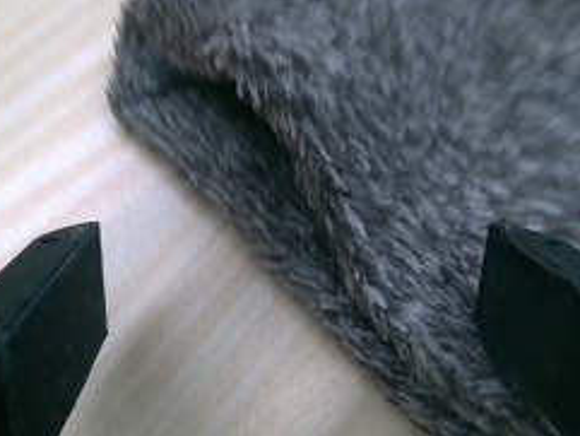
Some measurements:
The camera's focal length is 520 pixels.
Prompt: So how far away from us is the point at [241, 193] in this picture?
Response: 0.123 m

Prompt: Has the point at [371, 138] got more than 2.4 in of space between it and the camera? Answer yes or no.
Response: yes

